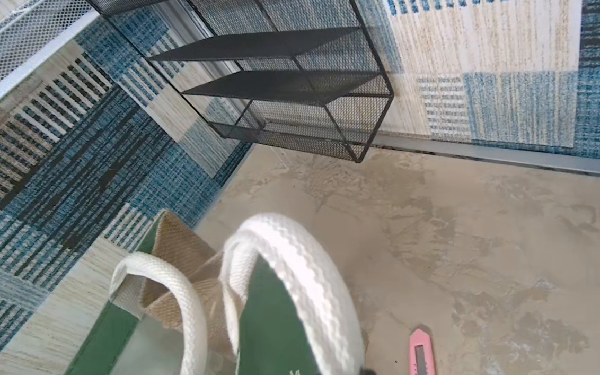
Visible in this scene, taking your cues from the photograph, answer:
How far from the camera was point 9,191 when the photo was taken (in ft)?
1.982

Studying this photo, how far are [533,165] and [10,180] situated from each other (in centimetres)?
76.8

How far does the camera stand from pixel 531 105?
42.3cm

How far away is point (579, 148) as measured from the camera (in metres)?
0.422

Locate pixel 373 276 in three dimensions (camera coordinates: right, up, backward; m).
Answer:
(0.101, -0.110, -0.466)

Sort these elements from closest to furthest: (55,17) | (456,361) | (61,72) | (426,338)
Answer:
(456,361) → (426,338) → (55,17) → (61,72)

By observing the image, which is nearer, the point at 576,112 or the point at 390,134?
the point at 576,112

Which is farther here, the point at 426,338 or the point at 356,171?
the point at 356,171

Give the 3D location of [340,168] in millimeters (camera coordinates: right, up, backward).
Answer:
(75, 31, -627)

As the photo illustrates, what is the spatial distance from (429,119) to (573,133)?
19.6 cm

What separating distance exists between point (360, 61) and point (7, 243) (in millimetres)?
607

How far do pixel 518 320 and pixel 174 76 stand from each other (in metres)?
0.700

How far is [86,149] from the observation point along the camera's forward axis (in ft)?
2.177

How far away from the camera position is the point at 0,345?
0.626m

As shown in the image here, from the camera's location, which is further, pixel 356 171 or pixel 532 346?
pixel 356 171

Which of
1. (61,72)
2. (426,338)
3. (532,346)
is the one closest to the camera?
(532,346)

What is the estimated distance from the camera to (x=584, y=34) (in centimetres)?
33.2

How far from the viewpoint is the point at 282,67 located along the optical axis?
654 mm

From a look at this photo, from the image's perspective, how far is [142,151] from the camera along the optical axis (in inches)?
28.61

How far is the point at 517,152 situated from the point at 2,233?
777 mm

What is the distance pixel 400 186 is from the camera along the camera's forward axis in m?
0.532

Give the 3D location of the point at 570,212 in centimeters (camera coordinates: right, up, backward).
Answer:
(31.3, -2.7, -37.8)
